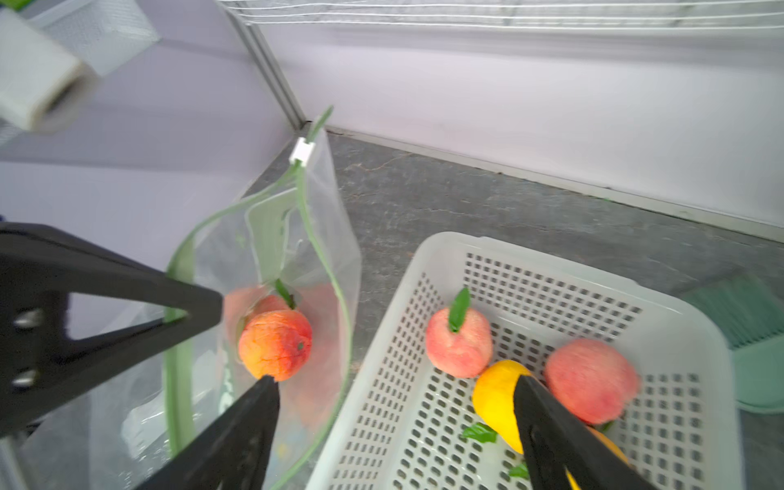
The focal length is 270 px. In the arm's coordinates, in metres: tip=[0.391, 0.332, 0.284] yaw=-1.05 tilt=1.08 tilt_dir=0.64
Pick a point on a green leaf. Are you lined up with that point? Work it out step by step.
Green leaf: at (458, 308)
Spot straight below the gripper: (446, 427)
Offset right in the picture ~ 0.028 m
Offset up in the picture ~ 0.101 m
Picture right, in the arm's axes = (cos(yaw), sin(yaw)) = (cos(-1.05), sin(-1.05)) = (0.498, -0.867)
Picture up, in the arm's axes = (-sin(yaw), cos(yaw)) = (0.867, 0.498)
Move = offset right * picture right + offset up * picture up = 0.028 * (0.498, -0.867) + 0.101 * (0.867, 0.498) = (0.102, 0.026) m
Goal = tip + move = (0.391, 0.332) + (0.102, 0.026) = (0.493, 0.358) m
Length of the move = sqrt(0.102**2 + 0.026**2) = 0.105 m
Lined up (within 0.02 m)? 0.105 >= 0.02, so no
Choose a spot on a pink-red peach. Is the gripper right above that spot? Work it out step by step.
Pink-red peach: at (592, 378)
Spot straight below the gripper: (446, 427)
Offset right in the picture ~ 0.137 m
Offset up in the picture ~ 0.032 m
Picture right, in the arm's axes = (cos(yaw), sin(yaw)) = (cos(-1.05), sin(-1.05)) = (0.498, -0.867)
Picture up, in the arm's axes = (-sin(yaw), cos(yaw)) = (0.867, 0.498)
Move = offset right * picture right + offset up * picture up = 0.137 * (0.498, -0.867) + 0.032 * (0.867, 0.498) = (0.096, -0.103) m
Goal = tip + move = (0.391, 0.332) + (0.096, -0.103) = (0.487, 0.229) m
Length of the move = sqrt(0.096**2 + (-0.103)**2) = 0.141 m
Lined up (within 0.02 m)? 0.141 >= 0.02, so no
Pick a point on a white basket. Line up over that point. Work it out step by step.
White basket: at (545, 300)
Spot straight below the gripper: (446, 427)
Offset right in the picture ~ 0.121 m
Offset up in the picture ~ 0.107 m
Picture right, in the arm's axes = (cos(yaw), sin(yaw)) = (cos(-1.05), sin(-1.05)) = (0.498, -0.867)
Picture up, in the arm's axes = (-sin(yaw), cos(yaw)) = (0.867, 0.498)
Move = offset right * picture right + offset up * picture up = 0.121 * (0.498, -0.867) + 0.107 * (0.867, 0.498) = (0.153, -0.052) m
Goal = tip + move = (0.391, 0.332) + (0.153, -0.052) = (0.544, 0.280) m
Length of the move = sqrt(0.153**2 + (-0.052)**2) = 0.162 m
Lined up before the move (within 0.02 m)? 0.162 >= 0.02, so no
